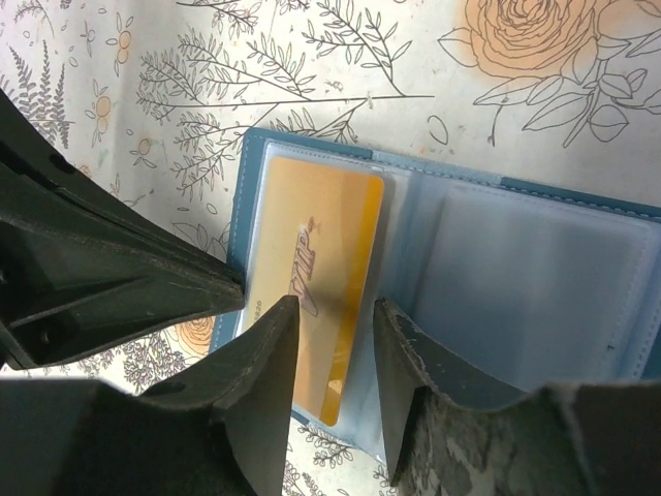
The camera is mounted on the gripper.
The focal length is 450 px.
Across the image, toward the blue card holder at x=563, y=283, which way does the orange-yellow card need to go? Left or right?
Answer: Right
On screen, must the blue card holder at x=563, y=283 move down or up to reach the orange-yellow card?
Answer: Up
